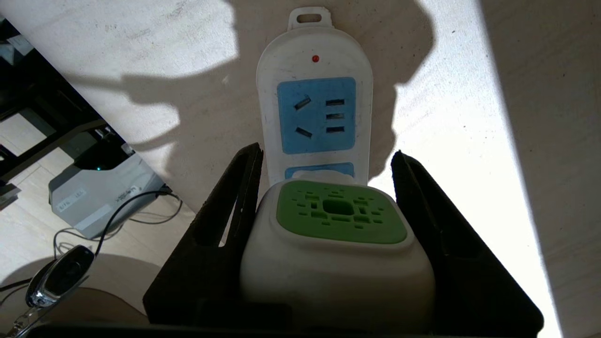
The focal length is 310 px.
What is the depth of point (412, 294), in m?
0.07
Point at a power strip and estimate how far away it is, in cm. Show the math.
Location: (313, 69)
Edge pixels: (259, 96), (372, 95)
Span in pixels = √((372 - 259)² + (96 - 95)²) = 113 px
Physical span ≈ 5.4 cm
Distance from the camera = focal length · physical span / span in pixels = 310 · 5.4 / 113 = 14.8 cm
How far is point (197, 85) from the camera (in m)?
0.17
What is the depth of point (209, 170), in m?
0.20
